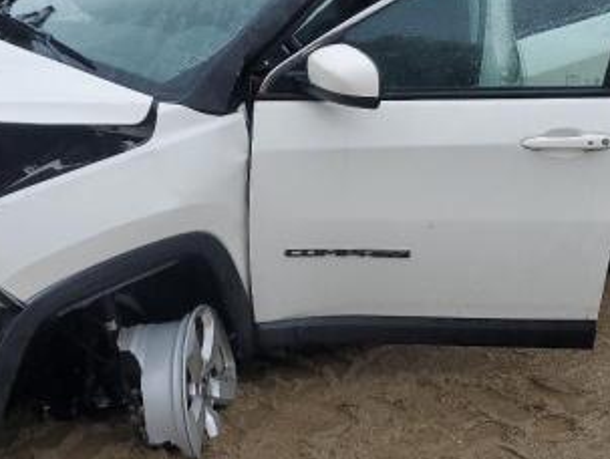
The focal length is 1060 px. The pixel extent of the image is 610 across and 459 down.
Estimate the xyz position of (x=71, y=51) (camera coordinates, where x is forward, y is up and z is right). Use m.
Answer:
(3.57, 0.61, -0.80)

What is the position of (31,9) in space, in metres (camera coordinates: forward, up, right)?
(4.05, 0.86, -1.07)

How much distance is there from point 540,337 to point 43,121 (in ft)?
5.76

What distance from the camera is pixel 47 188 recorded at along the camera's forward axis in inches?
113

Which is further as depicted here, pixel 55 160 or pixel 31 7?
pixel 31 7

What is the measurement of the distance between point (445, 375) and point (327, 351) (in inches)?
18.0

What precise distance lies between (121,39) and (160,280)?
0.88 meters

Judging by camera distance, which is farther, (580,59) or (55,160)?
(580,59)

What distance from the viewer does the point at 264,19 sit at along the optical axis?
131 inches

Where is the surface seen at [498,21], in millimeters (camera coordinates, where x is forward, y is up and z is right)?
(3541, 697, 644)

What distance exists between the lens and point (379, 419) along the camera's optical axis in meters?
3.63

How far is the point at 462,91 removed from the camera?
337cm

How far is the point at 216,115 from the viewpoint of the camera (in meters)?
3.19

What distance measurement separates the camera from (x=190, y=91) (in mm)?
3212

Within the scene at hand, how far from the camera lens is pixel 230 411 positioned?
143 inches

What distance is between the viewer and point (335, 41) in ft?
10.9

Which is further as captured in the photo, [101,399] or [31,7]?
[31,7]

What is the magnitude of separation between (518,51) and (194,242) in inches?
50.3

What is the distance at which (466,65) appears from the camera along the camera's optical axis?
346 cm

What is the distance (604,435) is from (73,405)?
174cm

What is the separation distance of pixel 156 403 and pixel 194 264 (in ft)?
1.41
